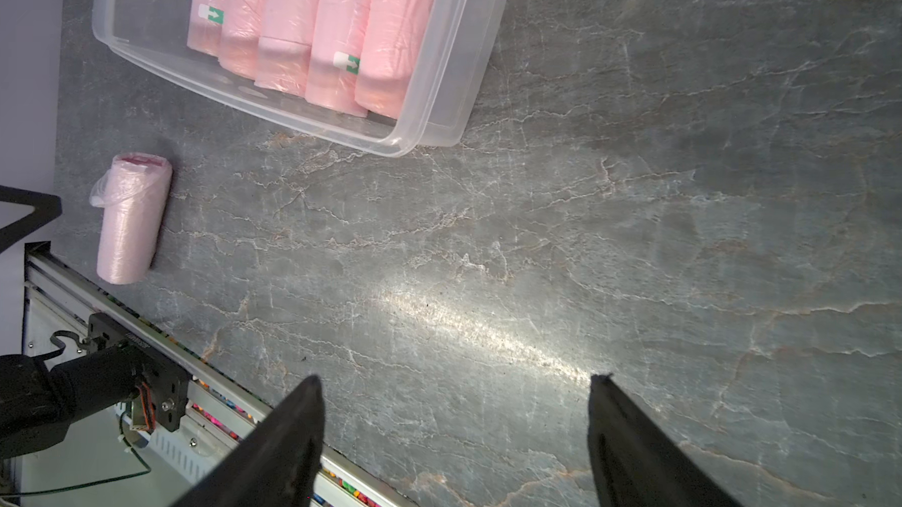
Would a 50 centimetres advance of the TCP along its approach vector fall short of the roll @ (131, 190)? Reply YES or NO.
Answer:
NO
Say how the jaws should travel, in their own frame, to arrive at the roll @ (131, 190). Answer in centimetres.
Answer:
Left: 33.0 centimetres, down: 5.1 centimetres, forward: 24.9 centimetres
